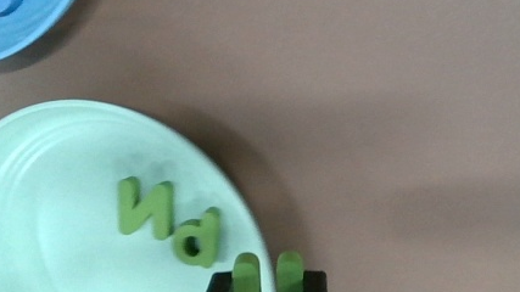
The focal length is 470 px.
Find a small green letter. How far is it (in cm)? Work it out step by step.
Location: (195, 239)
Edge pixels: (174, 234), (218, 238)
Size in pixels = √((218 - 174)² + (238 - 234)²) = 44 px
Real size ≈ 2.5 cm
Distance from the camera = focal length · real size / size in pixels = 470 · 2.5 / 44 = 26.7 cm
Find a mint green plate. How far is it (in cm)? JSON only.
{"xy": [46, 278], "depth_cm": 28.9}
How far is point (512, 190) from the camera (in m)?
0.221
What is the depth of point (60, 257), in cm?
28.4
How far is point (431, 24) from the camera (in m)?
0.215
